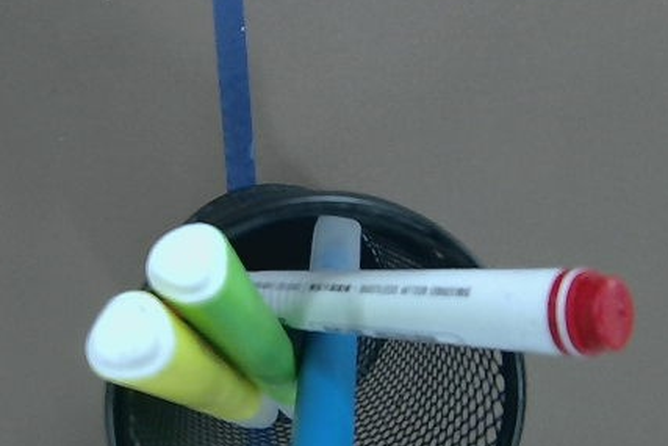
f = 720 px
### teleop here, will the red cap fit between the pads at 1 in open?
Yes

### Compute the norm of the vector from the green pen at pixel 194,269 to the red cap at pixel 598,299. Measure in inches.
2.7

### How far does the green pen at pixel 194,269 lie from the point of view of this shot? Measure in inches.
5.0

